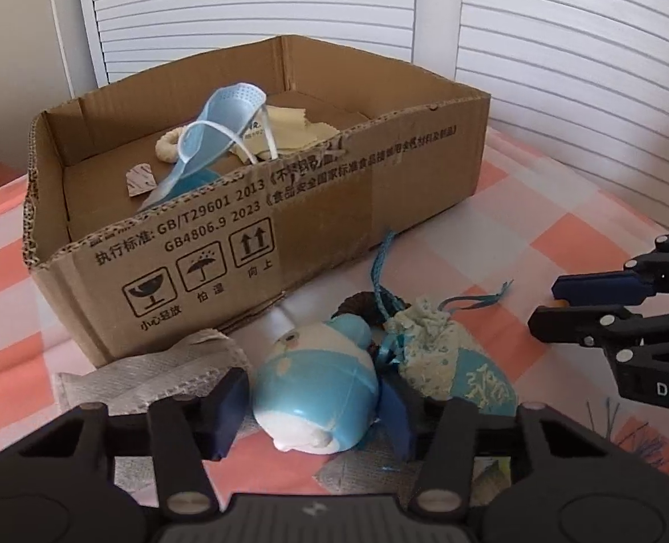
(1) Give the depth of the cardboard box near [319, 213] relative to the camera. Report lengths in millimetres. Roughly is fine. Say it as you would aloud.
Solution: One hundred ninety-four millimetres.
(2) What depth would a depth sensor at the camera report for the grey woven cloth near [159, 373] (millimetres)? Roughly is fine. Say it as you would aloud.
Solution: One hundred fifty-six millimetres.
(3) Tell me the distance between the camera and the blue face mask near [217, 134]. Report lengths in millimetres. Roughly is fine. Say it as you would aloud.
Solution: One hundred eighty-eight millimetres.
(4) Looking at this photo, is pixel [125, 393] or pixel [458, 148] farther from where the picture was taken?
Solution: Pixel [458, 148].
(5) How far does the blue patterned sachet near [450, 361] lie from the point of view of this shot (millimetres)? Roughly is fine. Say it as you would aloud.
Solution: One hundred forty-five millimetres.
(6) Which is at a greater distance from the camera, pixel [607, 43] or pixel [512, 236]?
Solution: Pixel [607, 43].
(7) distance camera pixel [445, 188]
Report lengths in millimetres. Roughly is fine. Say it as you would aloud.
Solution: Two hundred forty-eight millimetres.
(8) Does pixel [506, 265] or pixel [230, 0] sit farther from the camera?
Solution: Pixel [230, 0].
